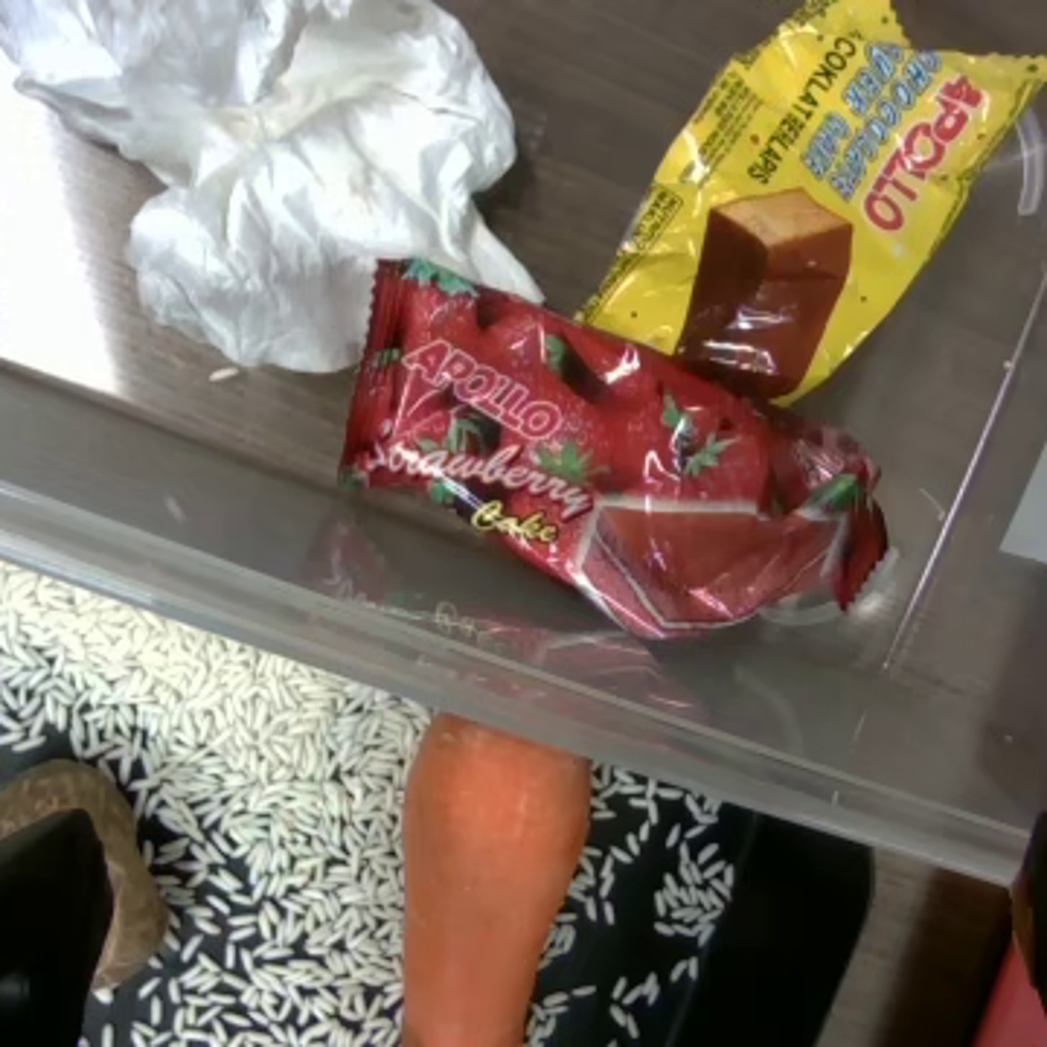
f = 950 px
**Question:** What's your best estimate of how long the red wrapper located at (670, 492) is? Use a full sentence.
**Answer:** In real life, the red wrapper located at (670, 492) is about 0.107 m long.

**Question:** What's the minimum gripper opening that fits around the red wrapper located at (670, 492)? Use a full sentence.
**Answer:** The estimated width of the red wrapper located at (670, 492) is 0.049 m.

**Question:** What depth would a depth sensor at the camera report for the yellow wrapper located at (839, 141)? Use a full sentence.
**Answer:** Seen from the camera, the yellow wrapper located at (839, 141) lies at a depth of 0.185 m.

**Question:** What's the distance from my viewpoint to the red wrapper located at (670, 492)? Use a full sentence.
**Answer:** The z-distance from the camera to the red wrapper located at (670, 492) is 0.187 m.

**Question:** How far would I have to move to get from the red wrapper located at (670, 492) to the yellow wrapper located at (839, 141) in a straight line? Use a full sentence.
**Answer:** The distance of the red wrapper located at (670, 492) from the yellow wrapper located at (839, 141) is about 0.077 m.

